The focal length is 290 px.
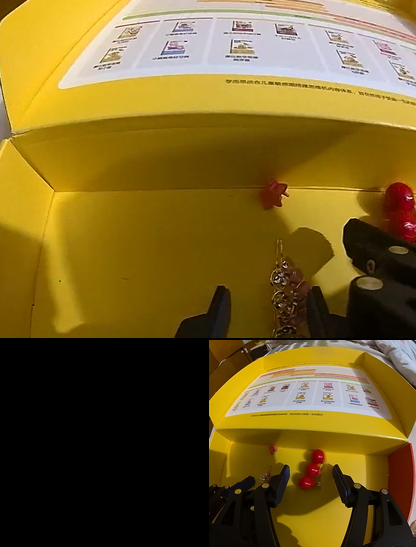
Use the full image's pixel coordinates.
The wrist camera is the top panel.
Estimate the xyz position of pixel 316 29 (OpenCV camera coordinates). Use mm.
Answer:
(66, -96, 168)

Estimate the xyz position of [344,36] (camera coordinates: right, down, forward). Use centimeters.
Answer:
(8.5, -9.3, 16.5)

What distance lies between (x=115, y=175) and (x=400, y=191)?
5.95 inches

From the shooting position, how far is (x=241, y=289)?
0.402 feet

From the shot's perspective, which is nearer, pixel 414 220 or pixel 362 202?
pixel 414 220

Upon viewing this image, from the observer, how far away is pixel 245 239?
0.136m

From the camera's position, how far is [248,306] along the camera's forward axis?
0.118m

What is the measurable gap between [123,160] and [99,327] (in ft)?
0.268

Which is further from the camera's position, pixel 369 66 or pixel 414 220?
pixel 369 66

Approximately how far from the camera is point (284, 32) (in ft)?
0.531

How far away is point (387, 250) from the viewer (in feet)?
0.254

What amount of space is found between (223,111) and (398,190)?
10.0 cm

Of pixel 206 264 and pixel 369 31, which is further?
pixel 369 31

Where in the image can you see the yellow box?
(0, 245)

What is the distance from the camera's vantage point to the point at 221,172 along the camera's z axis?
0.471 feet

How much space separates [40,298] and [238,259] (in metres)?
0.111

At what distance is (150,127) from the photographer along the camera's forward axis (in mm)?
122

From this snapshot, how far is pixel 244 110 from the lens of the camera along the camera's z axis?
0.373ft

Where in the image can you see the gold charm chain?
(285, 306)
